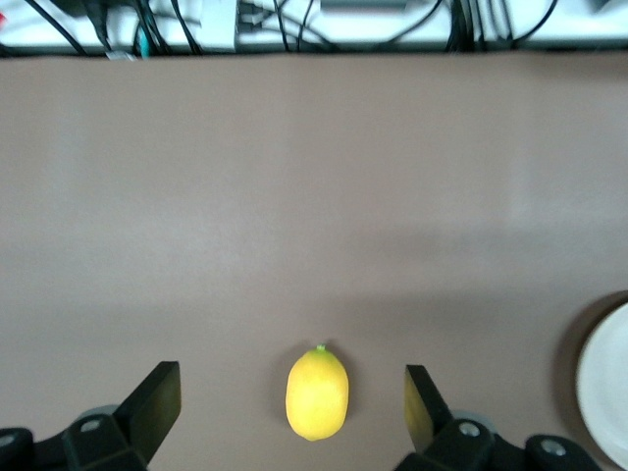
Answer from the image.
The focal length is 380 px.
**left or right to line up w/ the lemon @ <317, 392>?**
right

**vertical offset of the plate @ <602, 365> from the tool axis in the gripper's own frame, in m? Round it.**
0.09 m down

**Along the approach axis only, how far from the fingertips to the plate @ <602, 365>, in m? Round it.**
~0.22 m

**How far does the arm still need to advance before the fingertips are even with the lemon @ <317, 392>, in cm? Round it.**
~18 cm

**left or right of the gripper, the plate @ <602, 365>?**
right

